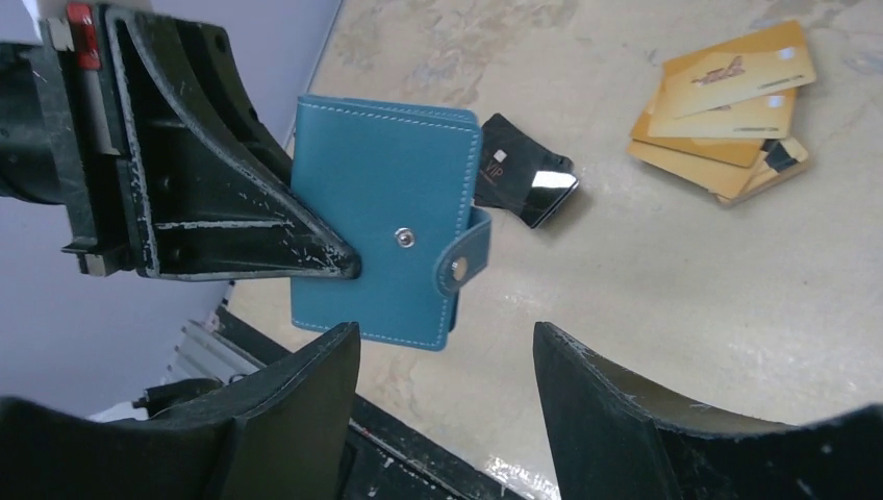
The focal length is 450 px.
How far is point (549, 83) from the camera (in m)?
0.425
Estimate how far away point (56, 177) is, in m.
0.175
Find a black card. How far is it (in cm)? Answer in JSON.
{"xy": [525, 182], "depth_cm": 38.3}
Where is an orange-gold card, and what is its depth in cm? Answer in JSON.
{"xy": [758, 65], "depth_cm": 30.7}
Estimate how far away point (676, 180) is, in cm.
33.6
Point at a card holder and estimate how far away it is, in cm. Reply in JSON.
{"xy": [384, 153], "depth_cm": 18.5}
